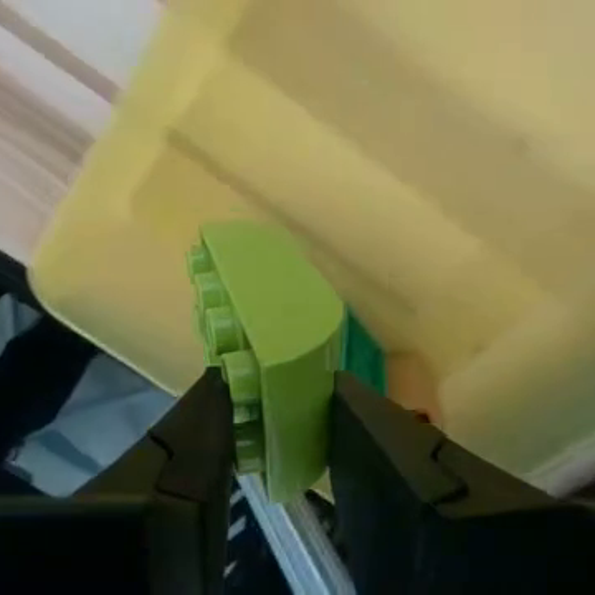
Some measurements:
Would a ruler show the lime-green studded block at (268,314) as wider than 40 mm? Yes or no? No.
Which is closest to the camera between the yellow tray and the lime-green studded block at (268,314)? The lime-green studded block.
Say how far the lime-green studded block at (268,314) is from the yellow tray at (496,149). 151 mm.
